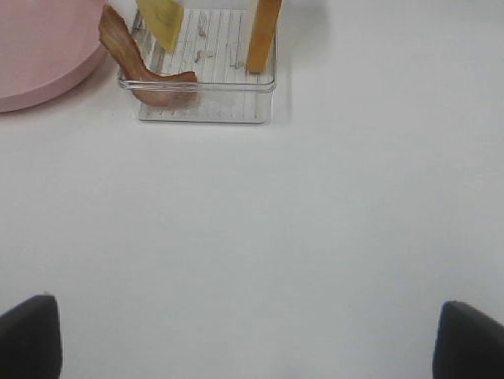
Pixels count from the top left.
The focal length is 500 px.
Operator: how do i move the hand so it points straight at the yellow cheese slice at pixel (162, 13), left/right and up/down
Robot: The offset is 3.1 inches left and 2.9 inches up.
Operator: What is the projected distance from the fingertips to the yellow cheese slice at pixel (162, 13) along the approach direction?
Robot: 17.1 inches more.
